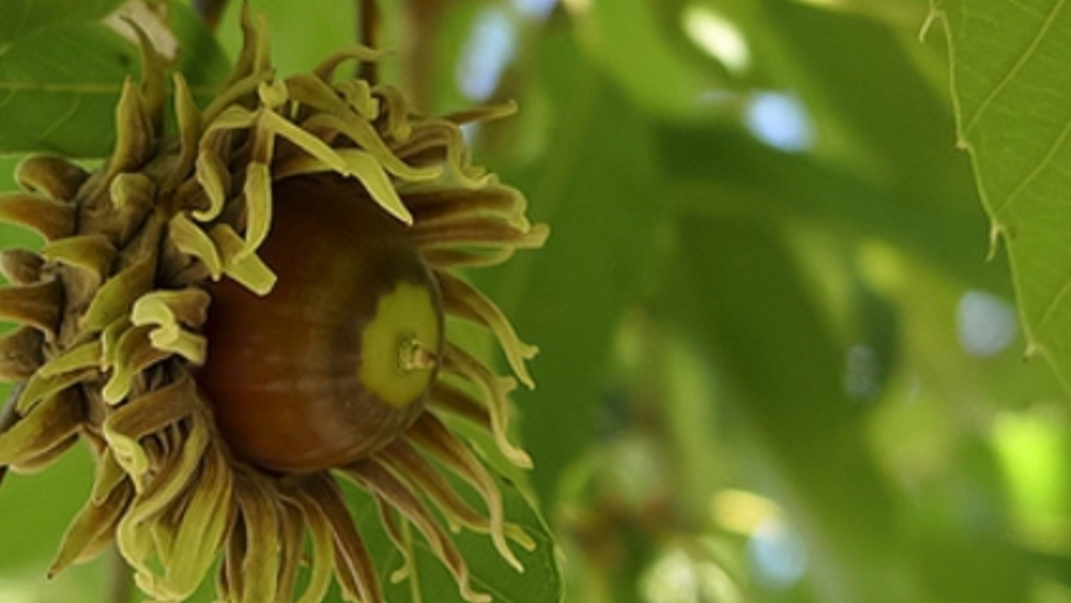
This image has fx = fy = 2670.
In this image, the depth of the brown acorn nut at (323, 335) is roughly 166 millimeters.
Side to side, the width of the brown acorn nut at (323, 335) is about 18 millimeters.
